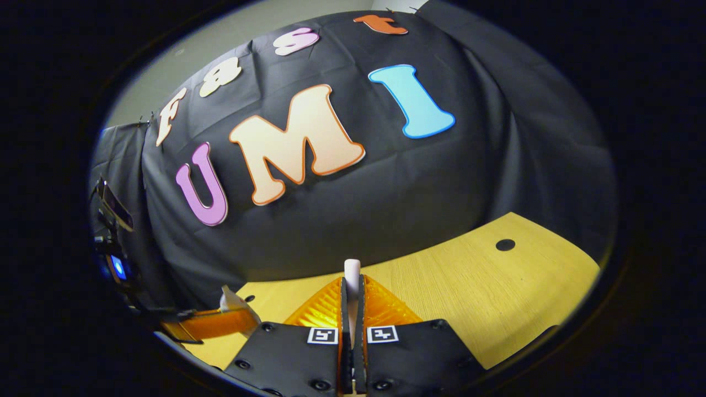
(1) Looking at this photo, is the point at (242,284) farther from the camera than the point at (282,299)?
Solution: Yep
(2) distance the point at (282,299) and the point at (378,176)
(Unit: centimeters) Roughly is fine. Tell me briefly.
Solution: Best guess: 50 cm.
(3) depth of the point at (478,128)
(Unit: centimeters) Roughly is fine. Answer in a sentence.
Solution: It's 39 cm away.
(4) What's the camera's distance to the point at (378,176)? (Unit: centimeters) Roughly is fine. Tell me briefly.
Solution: Somewhere near 44 cm.
